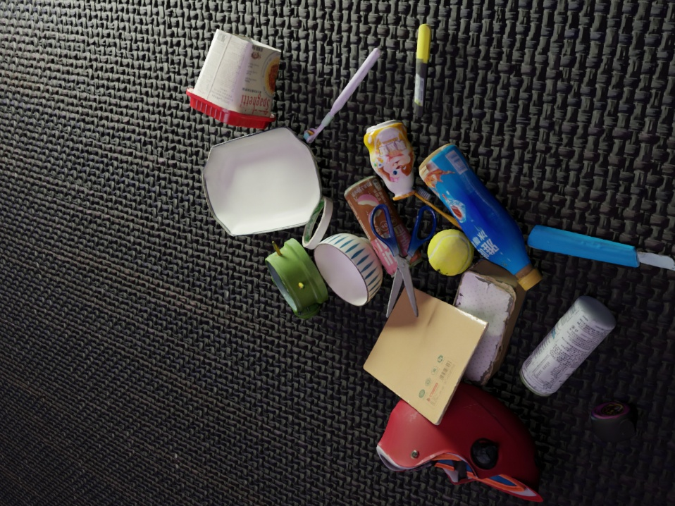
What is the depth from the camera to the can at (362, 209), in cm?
96.0
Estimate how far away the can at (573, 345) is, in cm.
86.0
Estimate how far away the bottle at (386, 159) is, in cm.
91.5
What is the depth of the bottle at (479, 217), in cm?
86.3
